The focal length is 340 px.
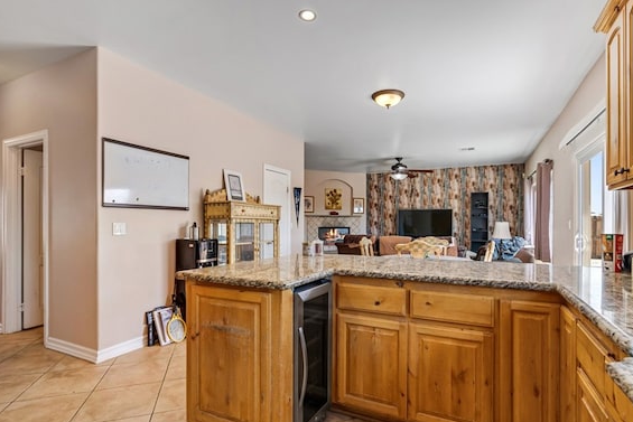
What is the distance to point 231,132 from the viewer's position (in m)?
4.49

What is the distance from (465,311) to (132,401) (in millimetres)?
2148

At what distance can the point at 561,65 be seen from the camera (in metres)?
3.09

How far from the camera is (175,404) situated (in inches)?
86.7

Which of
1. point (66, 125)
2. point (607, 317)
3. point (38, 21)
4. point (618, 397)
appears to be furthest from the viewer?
point (66, 125)

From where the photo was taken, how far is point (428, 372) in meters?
1.72

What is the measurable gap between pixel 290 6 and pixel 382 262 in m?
1.82

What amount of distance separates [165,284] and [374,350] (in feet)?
7.93

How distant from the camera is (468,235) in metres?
8.93

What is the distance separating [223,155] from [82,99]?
157 centimetres

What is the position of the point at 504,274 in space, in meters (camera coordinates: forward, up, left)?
(1.75, -0.33, -0.98)

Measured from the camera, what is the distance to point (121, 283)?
10.0 feet

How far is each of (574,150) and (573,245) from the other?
3.65ft

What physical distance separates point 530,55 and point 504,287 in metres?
2.35

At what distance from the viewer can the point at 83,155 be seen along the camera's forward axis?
2986 millimetres

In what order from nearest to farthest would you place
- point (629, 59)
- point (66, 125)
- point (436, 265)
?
1. point (629, 59)
2. point (436, 265)
3. point (66, 125)

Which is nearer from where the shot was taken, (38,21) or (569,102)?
(38,21)

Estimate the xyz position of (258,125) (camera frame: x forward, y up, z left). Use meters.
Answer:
(5.01, 1.22, 0.83)

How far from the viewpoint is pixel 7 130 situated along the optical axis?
3.65 m

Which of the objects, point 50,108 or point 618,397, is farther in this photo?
point 50,108

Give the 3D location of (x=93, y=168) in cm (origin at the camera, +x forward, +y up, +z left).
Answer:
(292, 35, 184)

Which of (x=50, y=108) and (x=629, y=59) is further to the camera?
(x=50, y=108)

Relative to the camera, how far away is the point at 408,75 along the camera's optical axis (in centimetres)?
336
